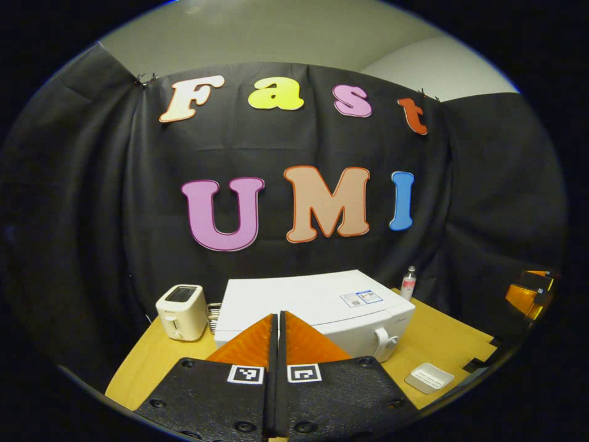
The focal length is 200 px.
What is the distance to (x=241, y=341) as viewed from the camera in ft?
0.33

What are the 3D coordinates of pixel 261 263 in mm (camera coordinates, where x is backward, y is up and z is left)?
(-690, -176, 120)

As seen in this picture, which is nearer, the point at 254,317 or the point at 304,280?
the point at 254,317

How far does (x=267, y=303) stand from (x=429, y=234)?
0.91m

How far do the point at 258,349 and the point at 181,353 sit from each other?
520 mm

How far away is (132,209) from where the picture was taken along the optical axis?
0.58 meters

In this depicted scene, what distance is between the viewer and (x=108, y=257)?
0.48 meters

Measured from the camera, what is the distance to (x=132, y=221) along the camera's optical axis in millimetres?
581

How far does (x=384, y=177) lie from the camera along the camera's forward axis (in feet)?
2.53

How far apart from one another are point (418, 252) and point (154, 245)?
1178mm

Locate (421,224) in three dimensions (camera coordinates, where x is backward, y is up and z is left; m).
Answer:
(-0.816, -0.018, -0.624)

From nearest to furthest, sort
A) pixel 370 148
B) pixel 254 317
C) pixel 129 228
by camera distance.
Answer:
pixel 254 317 → pixel 129 228 → pixel 370 148

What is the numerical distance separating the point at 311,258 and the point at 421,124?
1.02 metres

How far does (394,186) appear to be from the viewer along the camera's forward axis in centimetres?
78.3

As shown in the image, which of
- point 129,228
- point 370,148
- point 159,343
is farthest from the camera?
point 370,148

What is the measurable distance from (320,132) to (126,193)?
829 mm

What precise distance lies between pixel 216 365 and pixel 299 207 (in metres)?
0.65

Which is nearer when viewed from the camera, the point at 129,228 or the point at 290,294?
the point at 290,294

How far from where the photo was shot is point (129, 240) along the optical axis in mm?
582

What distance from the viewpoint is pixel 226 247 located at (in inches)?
26.36

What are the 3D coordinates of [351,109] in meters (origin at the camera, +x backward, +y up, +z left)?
(-0.723, 0.563, -0.270)

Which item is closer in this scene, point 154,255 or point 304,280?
point 304,280

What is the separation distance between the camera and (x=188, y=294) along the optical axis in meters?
0.50
